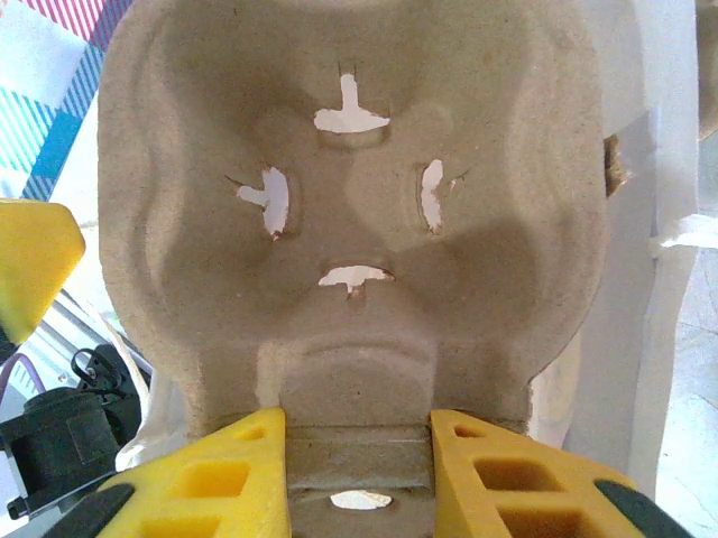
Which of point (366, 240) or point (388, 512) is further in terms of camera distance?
point (366, 240)

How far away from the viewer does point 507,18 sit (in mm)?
94

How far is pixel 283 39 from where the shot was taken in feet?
0.354

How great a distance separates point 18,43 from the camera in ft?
1.508

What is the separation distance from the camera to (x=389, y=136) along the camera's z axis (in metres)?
0.130

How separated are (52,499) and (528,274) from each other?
14.17 inches

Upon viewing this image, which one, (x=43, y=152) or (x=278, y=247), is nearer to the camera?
(x=278, y=247)

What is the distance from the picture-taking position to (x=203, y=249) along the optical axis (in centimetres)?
10.5

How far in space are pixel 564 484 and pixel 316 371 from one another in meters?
0.048

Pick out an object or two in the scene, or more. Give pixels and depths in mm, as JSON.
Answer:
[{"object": "brown moulded-pulp cup carrier", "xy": [348, 191], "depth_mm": 132}]

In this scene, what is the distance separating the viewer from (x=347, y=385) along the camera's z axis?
9.0 centimetres

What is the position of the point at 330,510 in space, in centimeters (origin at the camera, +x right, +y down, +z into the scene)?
(-0.5, 5.6, 10.1)

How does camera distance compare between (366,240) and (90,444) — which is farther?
(90,444)

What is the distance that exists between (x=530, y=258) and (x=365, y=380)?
0.143 ft

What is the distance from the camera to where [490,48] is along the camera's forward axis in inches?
3.94

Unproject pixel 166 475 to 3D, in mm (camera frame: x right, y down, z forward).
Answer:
(-28, 31, 66)

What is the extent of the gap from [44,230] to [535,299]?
4.69 inches

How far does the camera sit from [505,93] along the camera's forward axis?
3.90 inches
